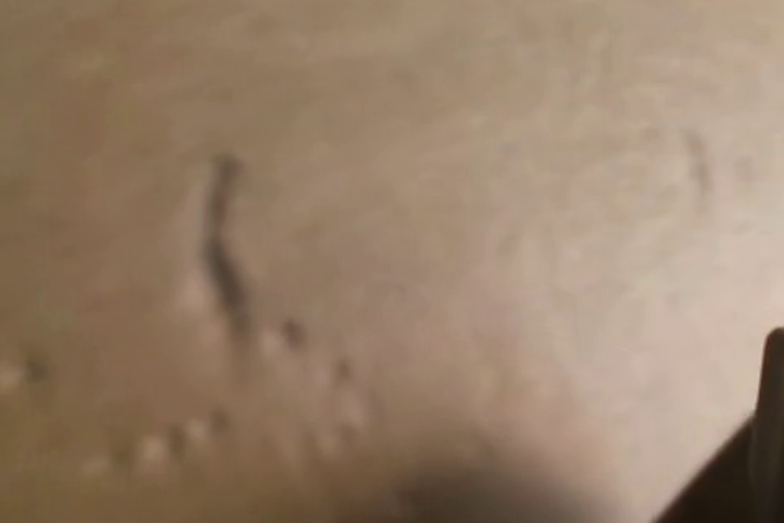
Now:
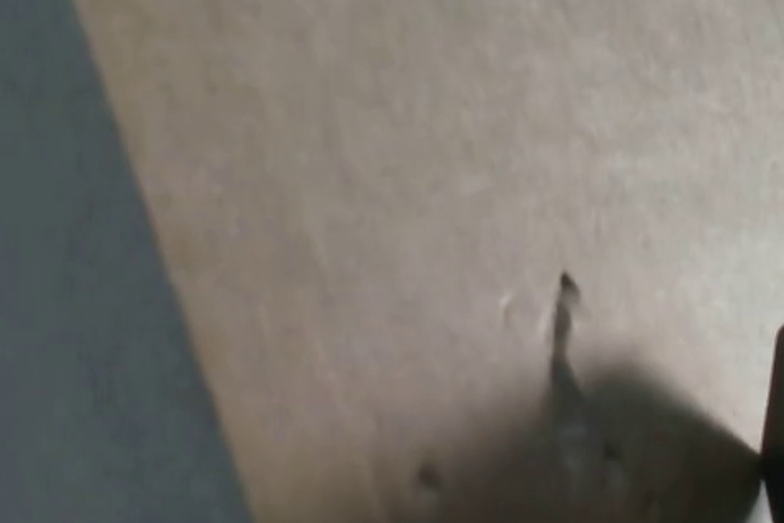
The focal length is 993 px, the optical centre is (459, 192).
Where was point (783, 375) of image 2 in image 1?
on the gripper
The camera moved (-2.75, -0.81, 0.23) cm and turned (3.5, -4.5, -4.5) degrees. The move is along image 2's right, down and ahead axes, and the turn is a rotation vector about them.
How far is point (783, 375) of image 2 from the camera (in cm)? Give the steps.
Match in image 1: it moves with the camera, so can't triangulate
Depth ≈ 10.7 cm
